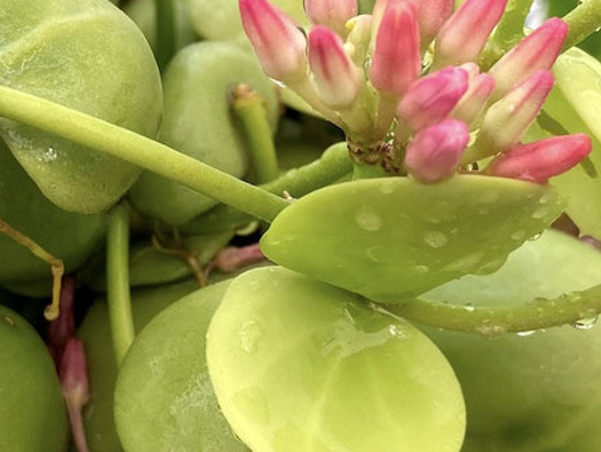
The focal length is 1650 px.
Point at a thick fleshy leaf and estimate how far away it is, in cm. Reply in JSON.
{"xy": [408, 232], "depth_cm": 12.3}
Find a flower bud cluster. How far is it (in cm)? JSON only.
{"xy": [416, 68], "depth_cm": 12.0}
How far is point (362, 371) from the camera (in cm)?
13.0
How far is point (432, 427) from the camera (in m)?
0.128
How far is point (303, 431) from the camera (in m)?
0.124
